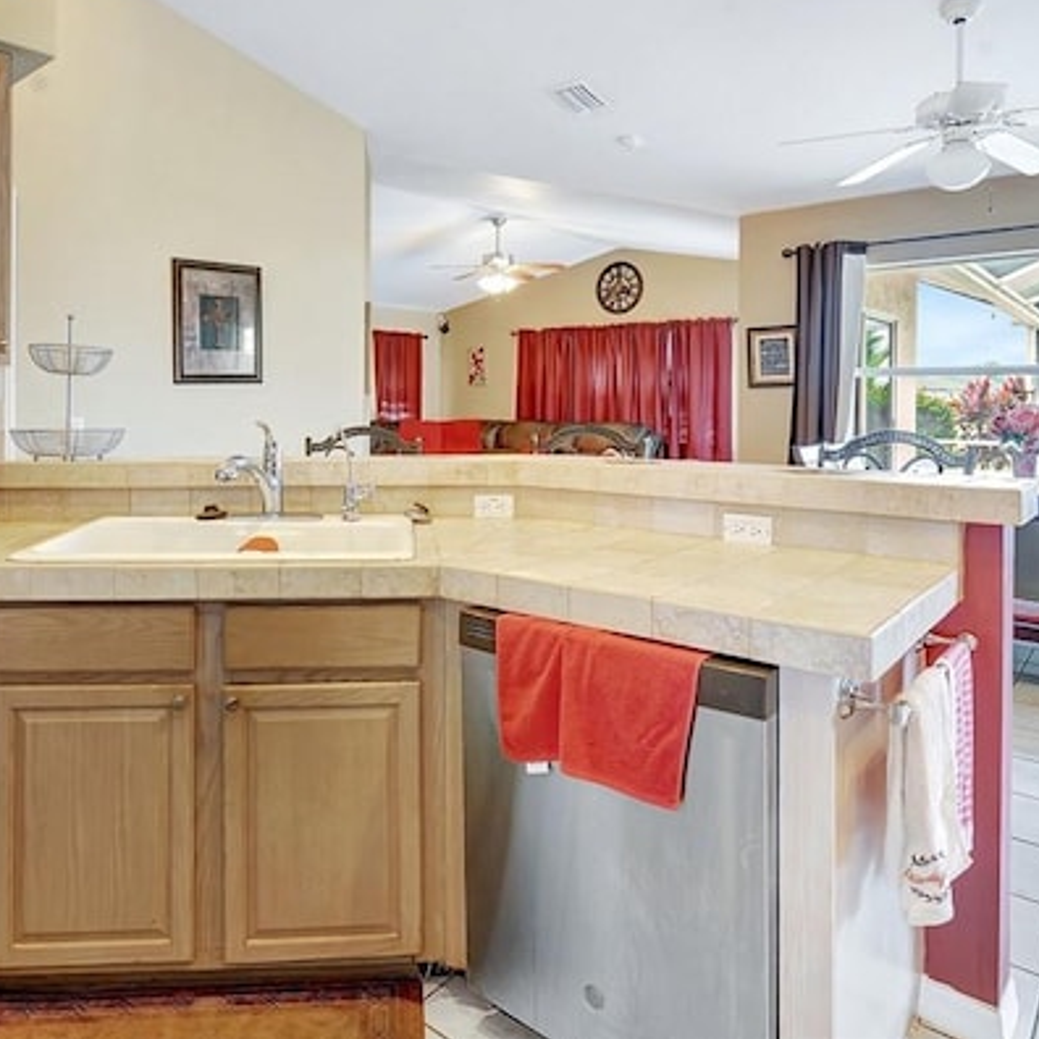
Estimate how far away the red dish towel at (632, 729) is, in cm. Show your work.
Endpoints: (639, 639), (615, 792)
True size ~ 24.0 cm
Size in the image = sqrt((639 - 615)**2 + (792 - 639)**2) = 155 px
Focal length ~ 870 px
Depth = focal length * true size / size in the image = 870 * 24.0 / 155 = 134.7 cm
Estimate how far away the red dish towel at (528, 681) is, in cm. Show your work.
Endpoints: (532, 617), (522, 764)
True size ~ 25.1 cm
Size in the image = sqrt((532 - 522)**2 + (764 - 617)**2) = 147 px
Depth = focal length * true size / size in the image = 870 * 25.1 / 147 = 148.6 cm
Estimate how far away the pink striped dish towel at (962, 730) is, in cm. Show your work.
Endpoints: (965, 635), (965, 857)
True size ~ 38.7 cm
Size in the image = 857 - 635 = 222 px
Depth = focal length * true size / size in the image = 870 * 38.7 / 222 = 151.7 cm
